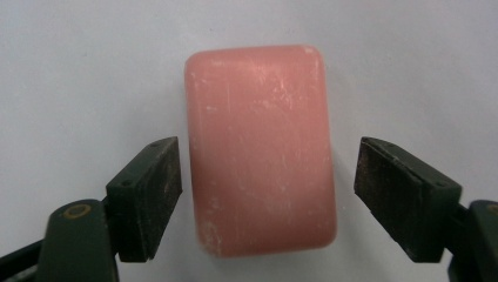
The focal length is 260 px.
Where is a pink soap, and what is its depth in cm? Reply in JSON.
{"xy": [260, 138], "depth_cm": 9.2}
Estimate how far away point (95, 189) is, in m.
0.11
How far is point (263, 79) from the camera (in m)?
0.09
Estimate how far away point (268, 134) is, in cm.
9.2
